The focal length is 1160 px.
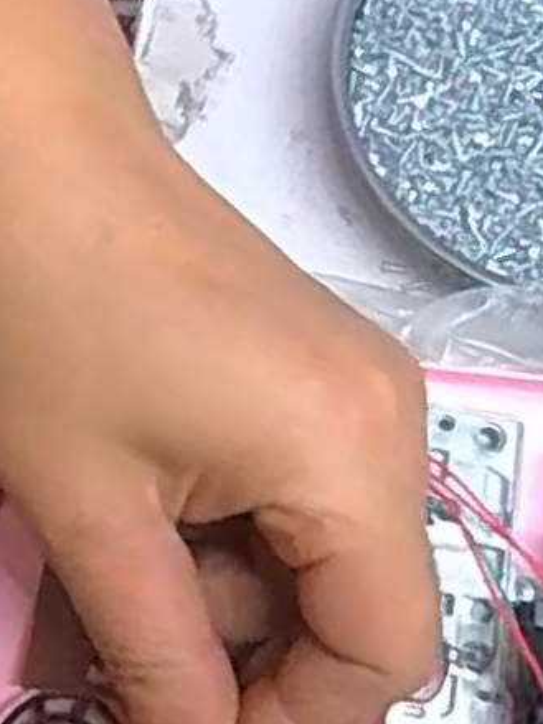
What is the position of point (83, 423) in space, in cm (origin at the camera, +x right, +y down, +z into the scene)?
(-3.0, 1.0, 18.7)

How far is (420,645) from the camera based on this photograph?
19.0 centimetres

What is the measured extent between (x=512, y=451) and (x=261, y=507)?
0.288 ft

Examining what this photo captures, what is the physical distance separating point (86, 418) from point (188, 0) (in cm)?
18.7

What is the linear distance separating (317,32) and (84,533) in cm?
18.3

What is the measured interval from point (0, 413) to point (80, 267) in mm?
28

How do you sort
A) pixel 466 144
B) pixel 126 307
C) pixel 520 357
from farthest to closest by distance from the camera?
pixel 466 144 → pixel 520 357 → pixel 126 307

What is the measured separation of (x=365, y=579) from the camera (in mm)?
184

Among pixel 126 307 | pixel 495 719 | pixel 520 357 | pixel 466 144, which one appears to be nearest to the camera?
pixel 126 307

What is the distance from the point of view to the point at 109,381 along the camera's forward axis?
18.5cm

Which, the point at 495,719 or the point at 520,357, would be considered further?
the point at 520,357

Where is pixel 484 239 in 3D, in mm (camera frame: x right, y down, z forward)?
(55, -32, 297)

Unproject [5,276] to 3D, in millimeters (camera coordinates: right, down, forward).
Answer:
(-43, -14, 191)

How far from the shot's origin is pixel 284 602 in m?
0.227

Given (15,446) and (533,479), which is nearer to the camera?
(15,446)

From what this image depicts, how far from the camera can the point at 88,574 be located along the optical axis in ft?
0.640

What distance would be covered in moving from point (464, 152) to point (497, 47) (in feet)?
0.099

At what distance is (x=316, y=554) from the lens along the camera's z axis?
0.608 feet

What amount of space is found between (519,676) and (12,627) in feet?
0.357

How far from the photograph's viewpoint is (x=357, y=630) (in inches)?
7.43

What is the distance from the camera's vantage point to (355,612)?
0.614ft

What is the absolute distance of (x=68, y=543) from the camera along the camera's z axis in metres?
0.194

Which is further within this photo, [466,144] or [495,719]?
[466,144]
